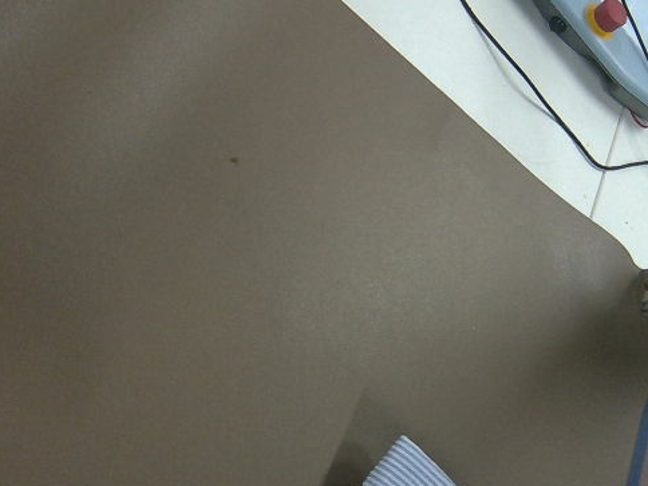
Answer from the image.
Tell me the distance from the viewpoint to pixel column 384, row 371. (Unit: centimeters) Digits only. 27.9
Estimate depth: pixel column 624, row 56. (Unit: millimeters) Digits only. 584
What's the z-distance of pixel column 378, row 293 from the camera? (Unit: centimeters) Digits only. 29.0
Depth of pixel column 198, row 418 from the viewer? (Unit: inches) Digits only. 9.3
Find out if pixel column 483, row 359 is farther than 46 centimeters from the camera nope
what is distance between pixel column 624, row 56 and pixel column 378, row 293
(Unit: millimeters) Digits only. 439
